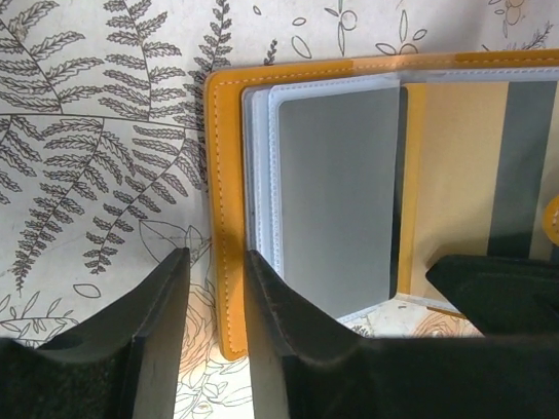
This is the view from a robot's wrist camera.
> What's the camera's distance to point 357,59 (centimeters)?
15.9 centimeters.
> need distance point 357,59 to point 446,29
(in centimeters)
4.5 centimeters.
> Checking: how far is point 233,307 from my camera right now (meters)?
0.158 meters.
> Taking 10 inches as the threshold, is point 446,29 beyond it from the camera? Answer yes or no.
No.
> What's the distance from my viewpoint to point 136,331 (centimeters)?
7.8 centimeters.
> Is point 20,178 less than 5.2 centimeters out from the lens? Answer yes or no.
No.
